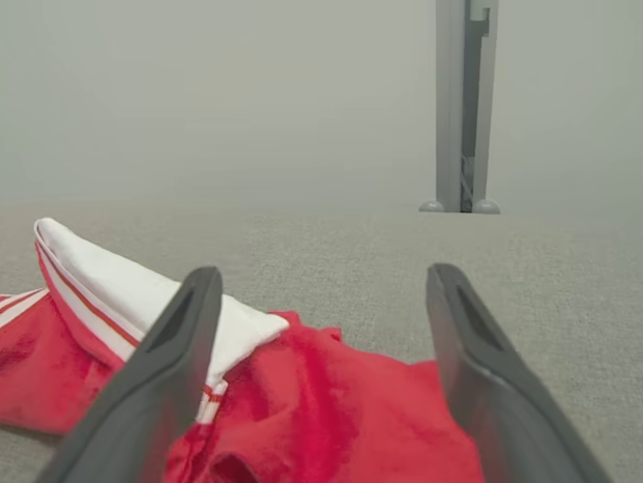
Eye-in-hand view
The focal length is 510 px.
Input: Which is at a greater distance from the camera, the bunched red cloth located at column 327, row 432 or pixel column 369, row 199?
Output: pixel column 369, row 199
Input: the depth at pixel column 11, row 158? Answer in inches.
Output: 38.4 inches
Input: How far does pixel column 281, row 40 lie from the point of view of this shot? Answer in inches.
Output: 27.7 inches
Input: Work out which of pixel column 320, row 37 and pixel column 308, row 469 is closer to the camera.
Output: pixel column 308, row 469
Input: distance the bunched red cloth located at column 327, row 432 and pixel column 369, row 199
Answer in inches.
Output: 23.8 inches
Input: Distance from camera: which is greater, pixel column 465, row 370 or pixel column 68, row 96?
Output: pixel column 68, row 96
Input: Say how far pixel column 465, row 370 is from pixel column 68, row 96. Answer in inches.
Output: 37.1 inches
Input: distance pixel column 308, row 469 and pixel column 11, row 158
Answer in inches.
Output: 40.3 inches
